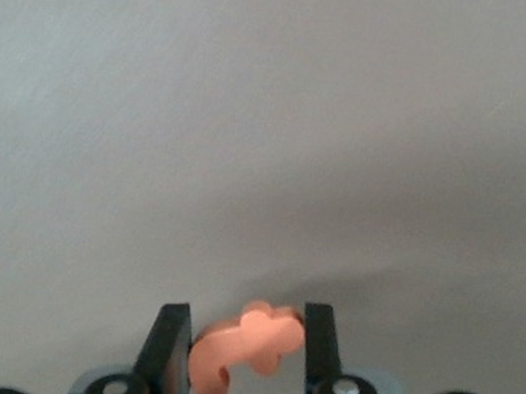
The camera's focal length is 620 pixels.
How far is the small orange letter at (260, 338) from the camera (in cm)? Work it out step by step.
Physical span ~ 3.1 cm
Opposite edges: (190, 380), (300, 315)
Apparent span = sqrt((300 - 190)**2 + (380 - 315)**2) = 128 px
Depth = focal length * physical span / apparent span = 620 * 3.1 / 128 = 15.0 cm
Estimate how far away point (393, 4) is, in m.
0.212
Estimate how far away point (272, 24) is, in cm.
21.0
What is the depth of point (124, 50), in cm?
20.8
